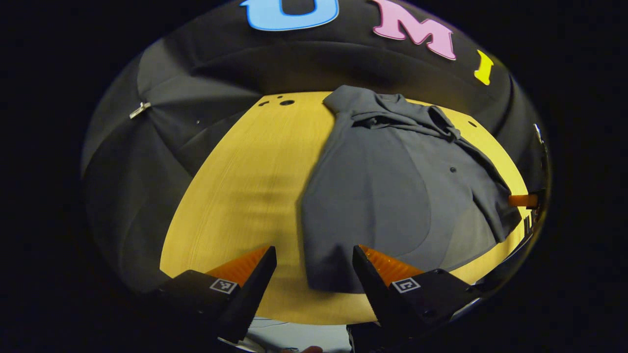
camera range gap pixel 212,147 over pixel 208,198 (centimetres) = 32
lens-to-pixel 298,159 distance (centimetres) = 28
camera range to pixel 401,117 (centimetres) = 32
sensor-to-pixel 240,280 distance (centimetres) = 7
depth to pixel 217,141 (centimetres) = 56
